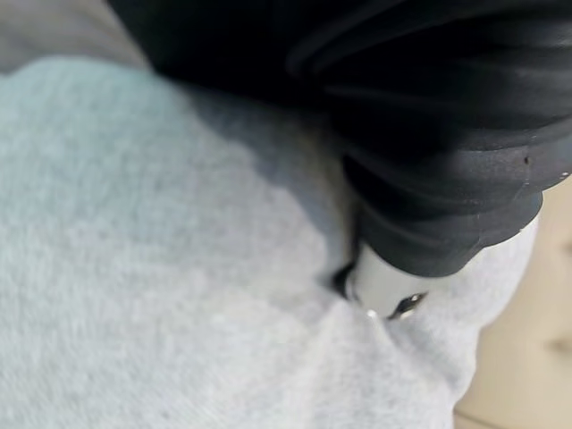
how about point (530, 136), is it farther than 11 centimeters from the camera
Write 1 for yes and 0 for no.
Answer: 0
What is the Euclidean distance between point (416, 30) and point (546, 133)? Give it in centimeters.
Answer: 4.0 centimeters
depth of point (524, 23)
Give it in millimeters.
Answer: 49 millimeters
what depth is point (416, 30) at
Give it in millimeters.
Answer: 57 millimeters
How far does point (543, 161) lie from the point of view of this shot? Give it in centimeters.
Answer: 7.0 centimeters
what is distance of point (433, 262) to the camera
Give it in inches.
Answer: 3.5 inches
